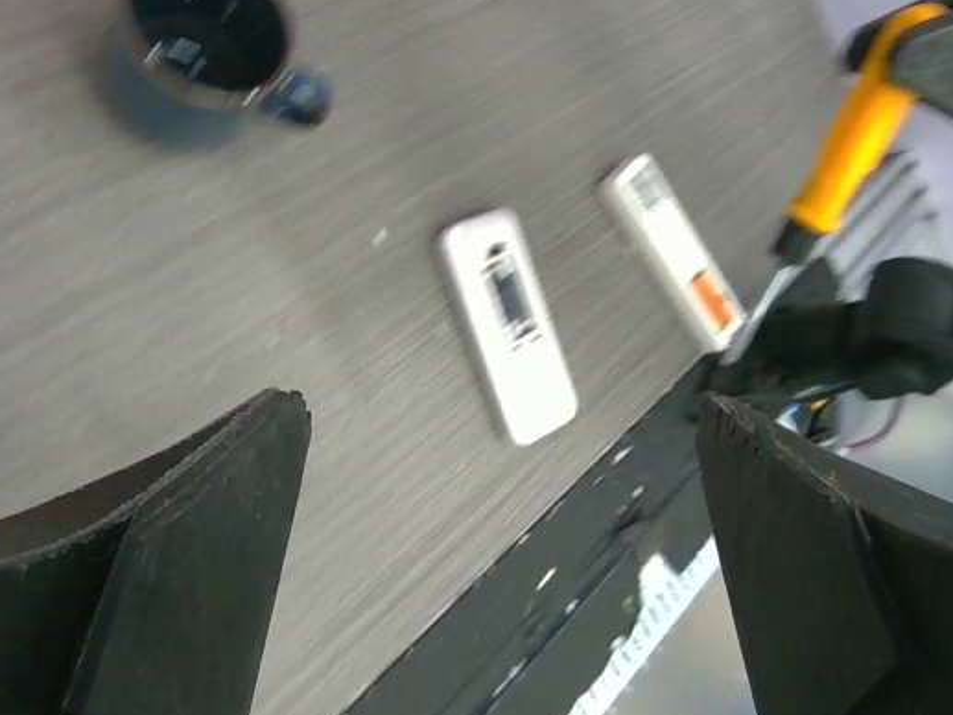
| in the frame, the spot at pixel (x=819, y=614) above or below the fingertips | below |
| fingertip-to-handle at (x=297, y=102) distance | 20.7 centimetres |
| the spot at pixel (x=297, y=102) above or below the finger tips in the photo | above |
